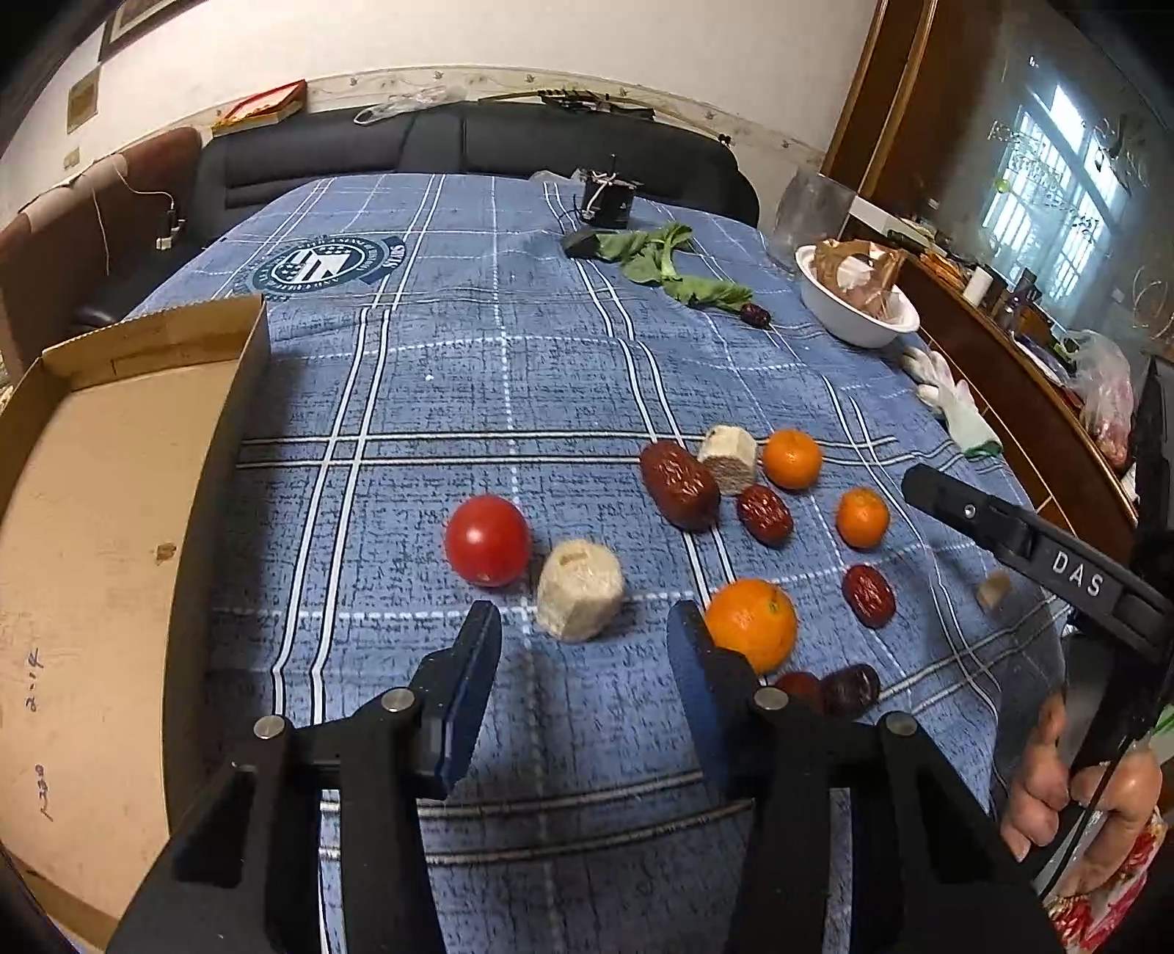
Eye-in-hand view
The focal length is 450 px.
- Give me the width of the smooth red tomato at (486, 534), please.
- 2.8 cm
